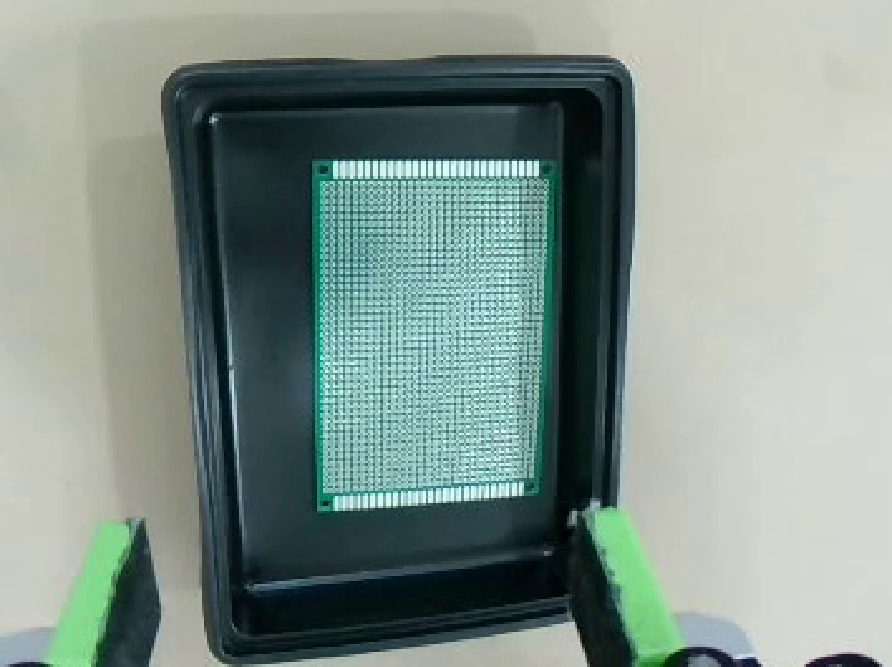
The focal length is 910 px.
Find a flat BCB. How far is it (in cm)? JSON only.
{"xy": [437, 333], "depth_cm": 29.7}
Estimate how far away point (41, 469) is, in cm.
28.9
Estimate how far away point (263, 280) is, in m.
0.28
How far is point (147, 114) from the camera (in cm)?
27.2
